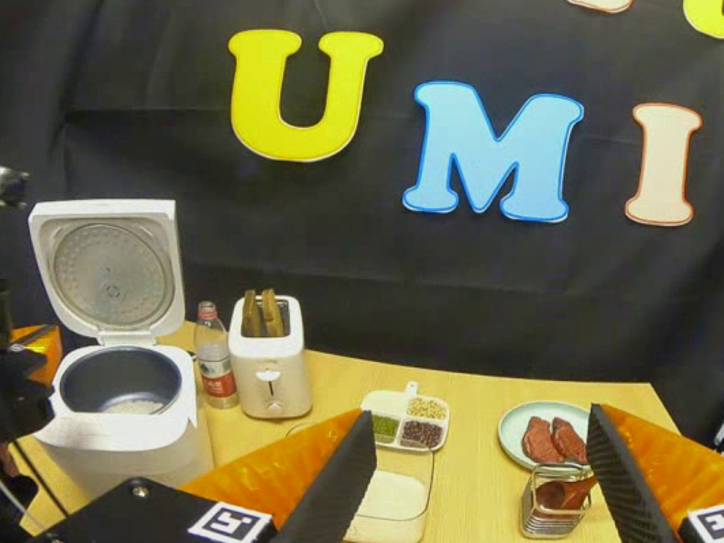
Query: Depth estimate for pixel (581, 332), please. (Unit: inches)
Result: Approximately 35.1 in
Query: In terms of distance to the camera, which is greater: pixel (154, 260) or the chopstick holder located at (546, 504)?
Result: Pixel (154, 260)
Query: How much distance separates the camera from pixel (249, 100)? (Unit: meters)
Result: Approximately 0.823 m
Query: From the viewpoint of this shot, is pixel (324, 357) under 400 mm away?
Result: No
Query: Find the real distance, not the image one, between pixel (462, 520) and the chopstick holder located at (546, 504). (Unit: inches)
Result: Approximately 5.1 in
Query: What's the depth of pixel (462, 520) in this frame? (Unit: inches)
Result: Approximately 20.0 in
